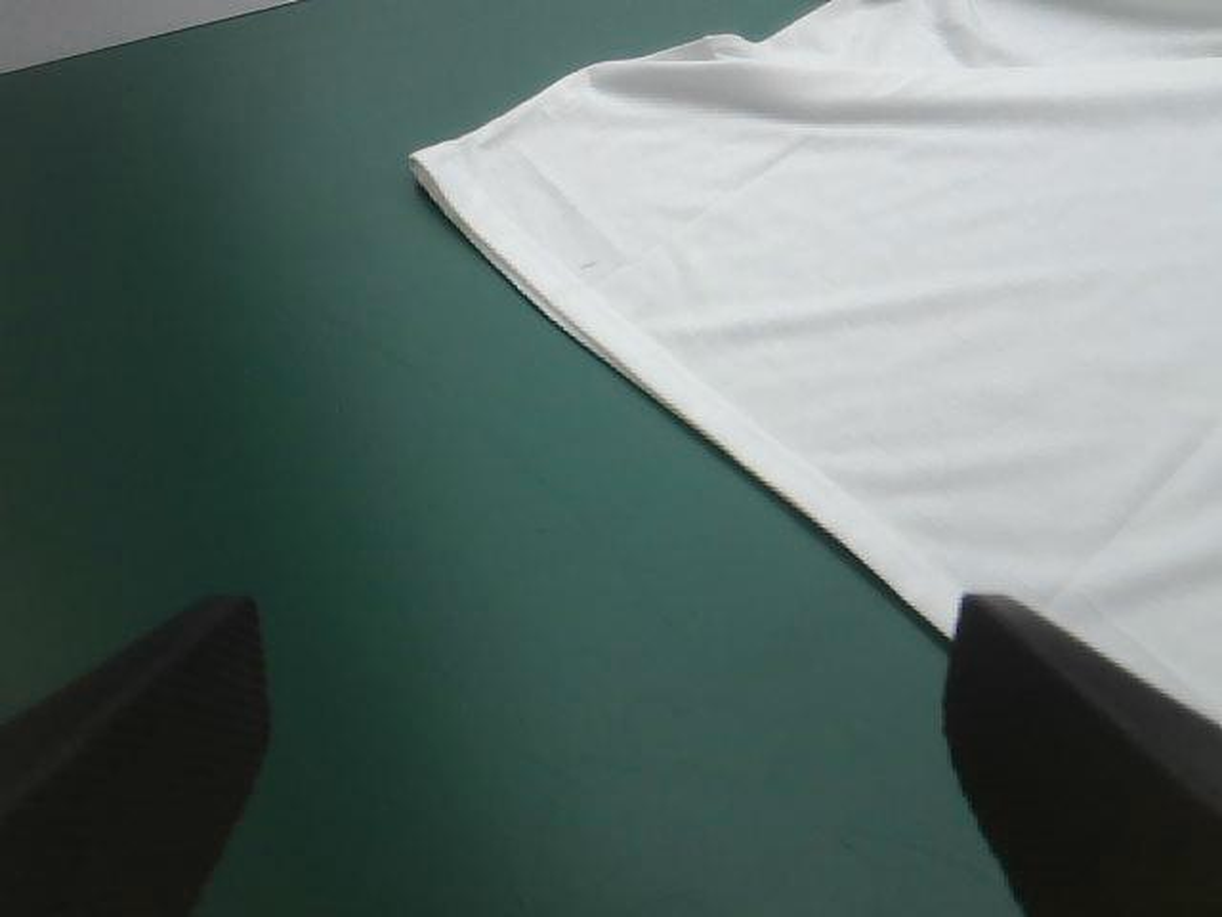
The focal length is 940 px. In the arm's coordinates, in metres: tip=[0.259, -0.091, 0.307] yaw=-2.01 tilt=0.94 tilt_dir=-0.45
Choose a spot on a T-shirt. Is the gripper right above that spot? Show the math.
T-shirt: pixel (898, 239)
Where the gripper would land: (613, 889)
Offset right in the image ≈ 0.152 m
Offset up in the image ≈ 0.289 m
Image right, in the arm's axes = (cos(yaw), sin(yaw)) = (cos(-2.01), sin(-2.01)) = (-0.425, -0.905)
Image up, in the arm's axes = (-sin(yaw), cos(yaw)) = (0.905, -0.425)
Move = offset right * image right + offset up * image up = 0.152 * (-0.425, -0.905) + 0.289 * (0.905, -0.425) = (0.197, -0.260) m
New position = tip + move = (0.259, -0.091) + (0.197, -0.260) = (0.456, -0.351) m
Distance to move = sqrt(0.197^2 + (-0.260)^2) = 0.326 m
Lined up (within 0.02 m)? 0.326 >= 0.02, so no
